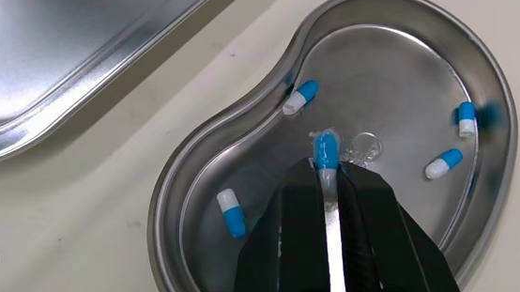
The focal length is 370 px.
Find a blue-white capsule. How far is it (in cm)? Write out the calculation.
Pixel: (227, 199)
Edges: (224, 189), (241, 236)
Size in the image = √((241 - 224)² + (236 - 189)²) = 50 px
True size ≈ 2.1 cm
Distance = focal length × true size / size in the image = 370 × 2.1 / 50 = 15.5 cm
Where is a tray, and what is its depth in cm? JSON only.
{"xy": [392, 60], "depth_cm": 19.6}
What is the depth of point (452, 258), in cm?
15.4
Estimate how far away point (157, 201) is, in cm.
13.1
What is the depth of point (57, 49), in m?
0.18
